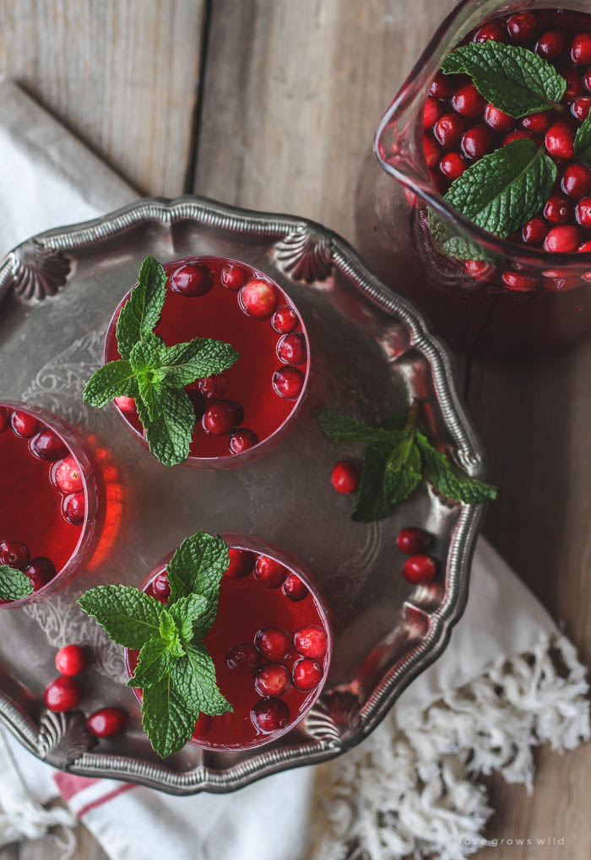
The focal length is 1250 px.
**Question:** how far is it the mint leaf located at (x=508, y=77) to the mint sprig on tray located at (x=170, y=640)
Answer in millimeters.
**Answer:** 252

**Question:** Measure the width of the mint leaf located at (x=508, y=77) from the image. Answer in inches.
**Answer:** 0.9

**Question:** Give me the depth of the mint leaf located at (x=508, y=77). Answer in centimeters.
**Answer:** 46.5

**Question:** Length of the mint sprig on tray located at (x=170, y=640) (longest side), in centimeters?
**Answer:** 8.6

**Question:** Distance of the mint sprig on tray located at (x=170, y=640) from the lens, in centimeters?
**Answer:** 49.1

